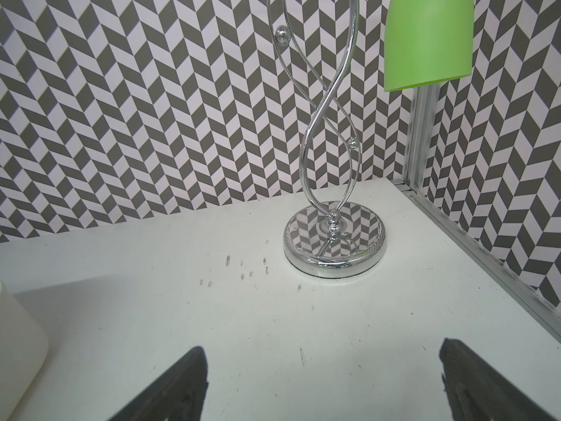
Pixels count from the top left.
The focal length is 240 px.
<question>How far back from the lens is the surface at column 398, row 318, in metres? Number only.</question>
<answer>0.229</answer>
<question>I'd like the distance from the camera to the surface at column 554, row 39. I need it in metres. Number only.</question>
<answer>0.227</answer>
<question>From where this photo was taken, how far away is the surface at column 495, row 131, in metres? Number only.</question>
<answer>0.308</answer>
